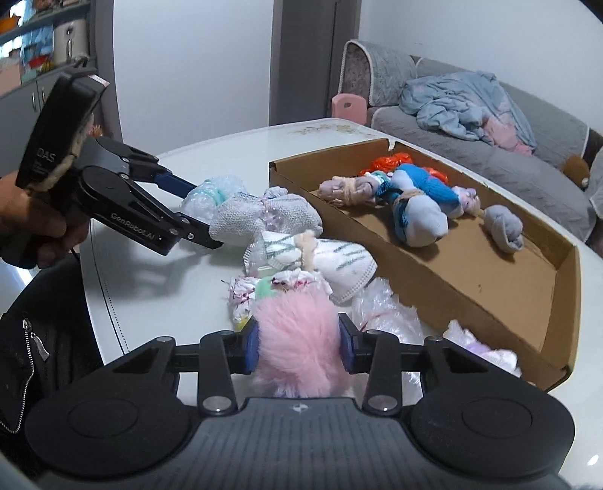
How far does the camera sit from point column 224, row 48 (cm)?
The depth of point column 224, row 48 is 105.0 cm.
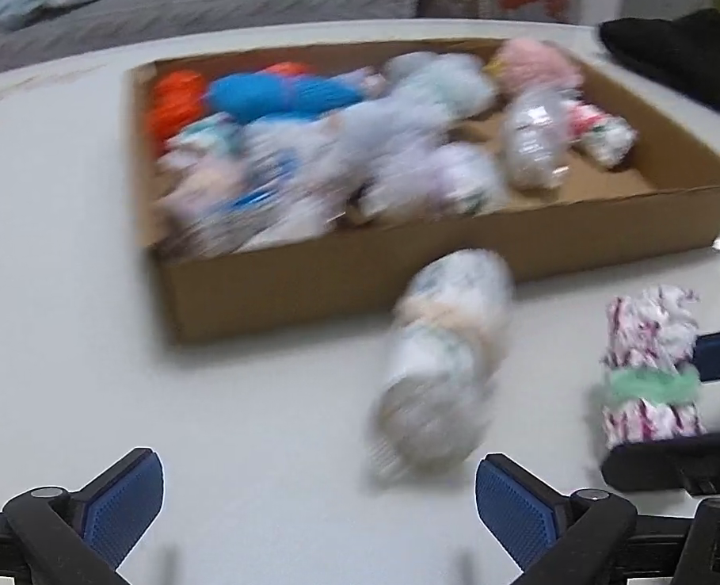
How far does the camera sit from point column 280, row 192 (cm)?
The depth of point column 280, row 192 is 25.1 cm.
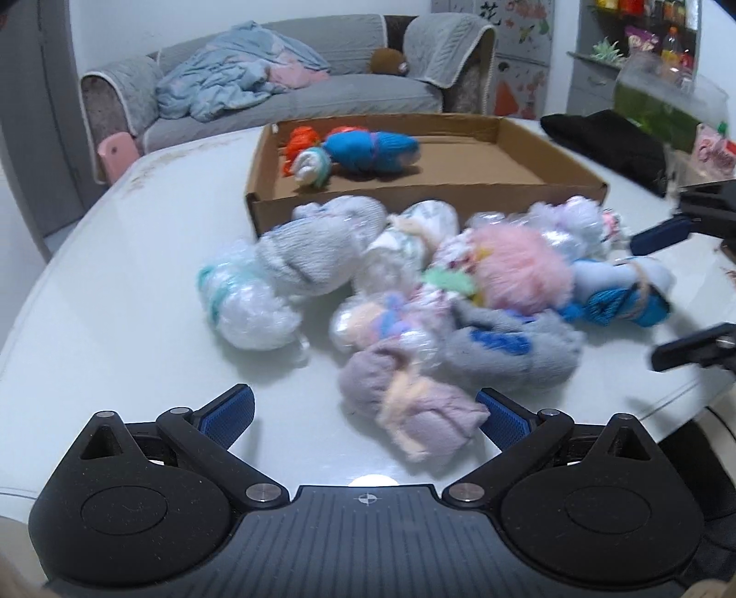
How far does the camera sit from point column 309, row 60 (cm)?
The depth of point column 309, row 60 is 130.9 cm.
